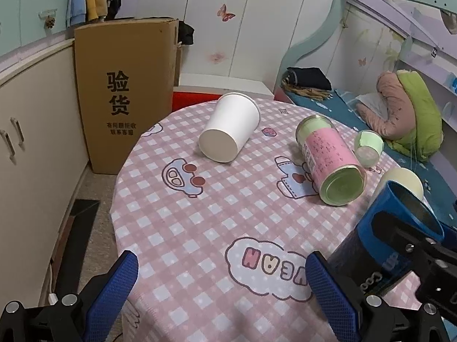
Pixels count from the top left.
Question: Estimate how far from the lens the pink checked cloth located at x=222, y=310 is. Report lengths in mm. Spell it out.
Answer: one hundred sixty-five millimetres

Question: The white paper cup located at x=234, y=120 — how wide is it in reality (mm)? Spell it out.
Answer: fifty-six millimetres

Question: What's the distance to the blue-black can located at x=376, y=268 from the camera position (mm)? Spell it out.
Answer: one hundred fifteen millimetres

